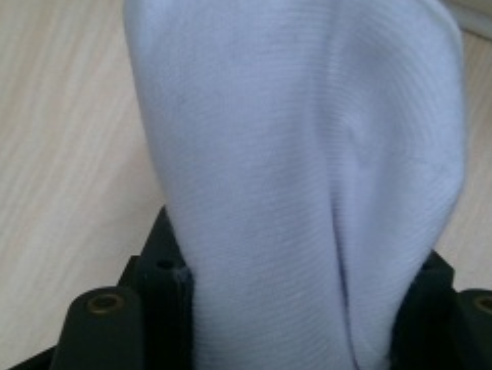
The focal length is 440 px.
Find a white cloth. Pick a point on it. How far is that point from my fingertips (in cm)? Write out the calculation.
Where the fingertips would meet: pixel (274, 240), depth: about 11.4 cm
White cloth: pixel (299, 58), depth: about 7.2 cm
Ahead = object depth - fingertip depth = 7.2 - 11.4 = -4.2 cm
Right of the fingertips: about 0.0 cm
Down from the fingertips: about -3.2 cm
Straight-line distance = sqrt(ahead^2 + right^2 + down^2) = sqrt((-4.2)^2 + 0.0^2 + (-3.2)^2) = 5.3 cm
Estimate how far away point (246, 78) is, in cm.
7.2
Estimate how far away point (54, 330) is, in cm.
18.3
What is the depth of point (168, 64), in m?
0.075
